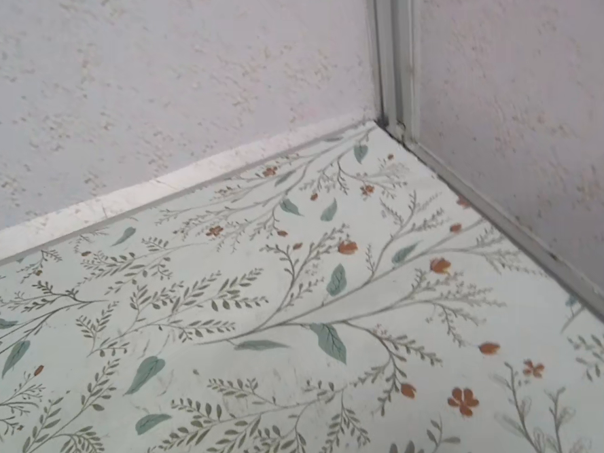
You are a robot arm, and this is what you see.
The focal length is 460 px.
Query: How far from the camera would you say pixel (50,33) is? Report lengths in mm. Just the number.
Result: 423
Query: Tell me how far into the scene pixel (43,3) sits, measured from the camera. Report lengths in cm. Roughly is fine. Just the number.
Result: 41
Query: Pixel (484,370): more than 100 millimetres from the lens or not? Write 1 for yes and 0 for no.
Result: 1
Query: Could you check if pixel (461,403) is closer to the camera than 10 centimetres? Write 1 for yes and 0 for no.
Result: 0
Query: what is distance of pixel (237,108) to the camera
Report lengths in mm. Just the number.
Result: 506
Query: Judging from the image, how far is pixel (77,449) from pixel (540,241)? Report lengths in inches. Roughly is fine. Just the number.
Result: 14
